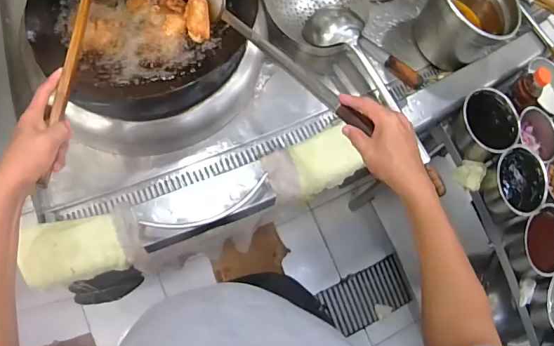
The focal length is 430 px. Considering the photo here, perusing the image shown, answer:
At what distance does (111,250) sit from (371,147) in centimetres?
49.0

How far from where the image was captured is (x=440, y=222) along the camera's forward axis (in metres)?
0.47

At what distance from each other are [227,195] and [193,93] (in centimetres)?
20.0

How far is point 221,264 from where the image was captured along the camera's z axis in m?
1.63

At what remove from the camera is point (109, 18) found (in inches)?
28.42

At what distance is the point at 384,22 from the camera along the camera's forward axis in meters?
1.03

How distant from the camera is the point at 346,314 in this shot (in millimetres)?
1621

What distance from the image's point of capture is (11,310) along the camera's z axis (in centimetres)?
40.2

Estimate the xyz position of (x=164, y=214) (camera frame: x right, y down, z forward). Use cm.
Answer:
(-20.0, 7.9, 76.4)

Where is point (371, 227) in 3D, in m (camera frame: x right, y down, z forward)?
(0.382, 0.228, 1.706)

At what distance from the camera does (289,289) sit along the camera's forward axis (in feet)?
2.14

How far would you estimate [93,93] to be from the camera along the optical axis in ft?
2.17

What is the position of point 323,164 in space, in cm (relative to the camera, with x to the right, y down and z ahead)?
(9.0, -1.4, 83.2)

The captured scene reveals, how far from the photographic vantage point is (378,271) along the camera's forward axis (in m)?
1.68

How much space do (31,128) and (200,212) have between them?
38.7 cm
